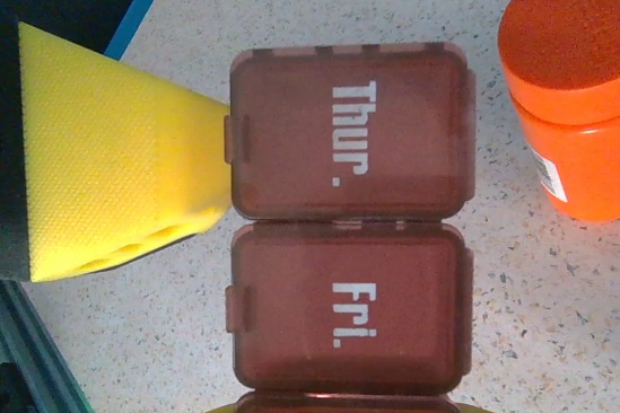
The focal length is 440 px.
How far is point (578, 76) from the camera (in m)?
0.122
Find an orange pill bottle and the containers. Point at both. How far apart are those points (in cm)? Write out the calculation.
Orange pill bottle: at (597, 114), depth: about 13.0 cm
Containers: at (349, 266), depth: about 7.1 cm
Offset across the image: about 8.7 cm
Depth offset = 13.0 - 7.1 = 5.9 cm
Total distance = sqrt(offset across the image^2 + depth offset^2) = sqrt(8.7^2 + 5.9^2) = 10.5 cm
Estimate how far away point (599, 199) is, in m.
0.184
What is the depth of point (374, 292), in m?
0.071
